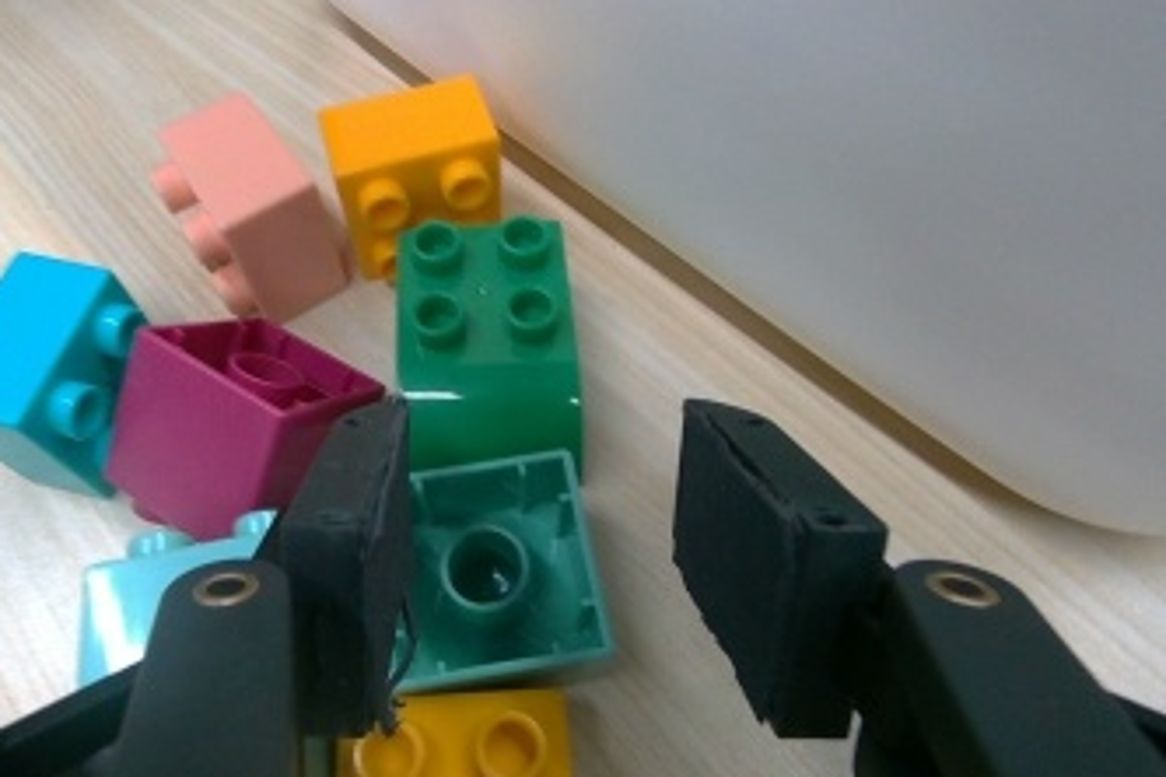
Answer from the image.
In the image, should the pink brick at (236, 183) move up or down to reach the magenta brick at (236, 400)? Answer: Down.
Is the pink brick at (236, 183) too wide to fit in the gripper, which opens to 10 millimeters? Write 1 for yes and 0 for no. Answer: 1
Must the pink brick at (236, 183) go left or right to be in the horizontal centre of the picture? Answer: Right.
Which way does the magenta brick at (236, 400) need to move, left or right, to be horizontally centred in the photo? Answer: Right.
